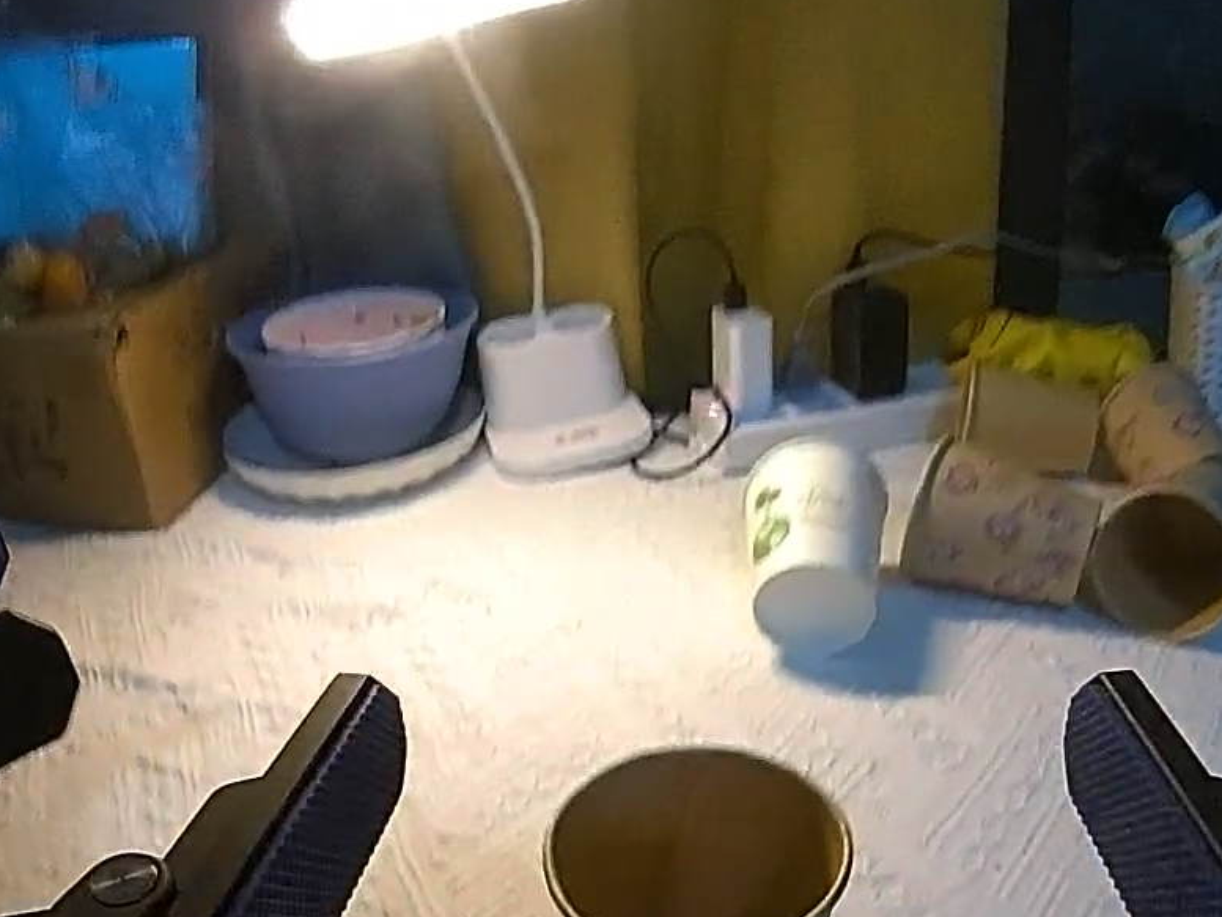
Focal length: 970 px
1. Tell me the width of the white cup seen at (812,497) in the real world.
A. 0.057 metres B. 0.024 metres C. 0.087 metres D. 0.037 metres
A. 0.057 metres
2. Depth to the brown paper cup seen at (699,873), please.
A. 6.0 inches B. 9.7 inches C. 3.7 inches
B. 9.7 inches
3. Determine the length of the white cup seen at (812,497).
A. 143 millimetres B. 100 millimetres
B. 100 millimetres
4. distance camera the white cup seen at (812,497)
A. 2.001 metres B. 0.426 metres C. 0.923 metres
B. 0.426 metres
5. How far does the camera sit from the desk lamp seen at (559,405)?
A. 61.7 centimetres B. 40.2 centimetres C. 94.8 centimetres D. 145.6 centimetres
A. 61.7 centimetres
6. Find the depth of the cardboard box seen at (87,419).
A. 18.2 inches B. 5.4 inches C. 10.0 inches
A. 18.2 inches
